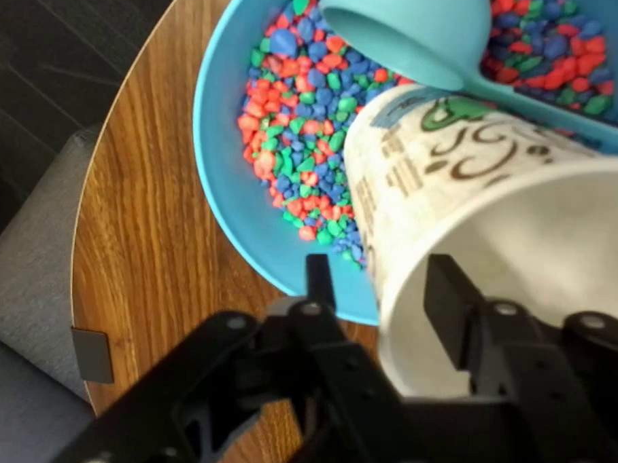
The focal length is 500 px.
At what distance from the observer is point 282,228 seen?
0.252 metres

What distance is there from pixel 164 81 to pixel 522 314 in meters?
0.212

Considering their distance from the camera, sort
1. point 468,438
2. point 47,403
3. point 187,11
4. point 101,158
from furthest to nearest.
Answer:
1. point 47,403
2. point 101,158
3. point 187,11
4. point 468,438

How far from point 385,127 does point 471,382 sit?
102 millimetres

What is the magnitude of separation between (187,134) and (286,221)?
3.01 inches

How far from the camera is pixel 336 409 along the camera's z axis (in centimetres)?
8.5

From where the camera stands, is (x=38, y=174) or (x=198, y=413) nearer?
(x=198, y=413)

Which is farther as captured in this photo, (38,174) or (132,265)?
(38,174)

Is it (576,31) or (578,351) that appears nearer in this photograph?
(578,351)

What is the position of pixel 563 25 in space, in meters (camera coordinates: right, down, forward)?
(0.099, -0.081, 0.201)

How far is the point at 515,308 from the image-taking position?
0.130m

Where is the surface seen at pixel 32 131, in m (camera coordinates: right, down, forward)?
(-0.838, -0.304, 1.476)

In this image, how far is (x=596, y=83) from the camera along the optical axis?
0.204 meters

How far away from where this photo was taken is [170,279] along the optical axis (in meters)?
0.324

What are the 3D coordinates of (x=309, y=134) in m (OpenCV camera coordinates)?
(0.000, -0.045, 0.232)

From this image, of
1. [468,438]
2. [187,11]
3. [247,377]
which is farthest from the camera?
[187,11]

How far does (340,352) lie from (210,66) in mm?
142

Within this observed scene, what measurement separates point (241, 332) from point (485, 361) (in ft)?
0.195

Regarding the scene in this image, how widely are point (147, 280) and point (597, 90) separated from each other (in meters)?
0.269

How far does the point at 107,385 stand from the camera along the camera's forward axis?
37.9 cm

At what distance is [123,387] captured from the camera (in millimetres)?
379

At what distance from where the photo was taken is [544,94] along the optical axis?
211 mm

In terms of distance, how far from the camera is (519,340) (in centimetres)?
11.3
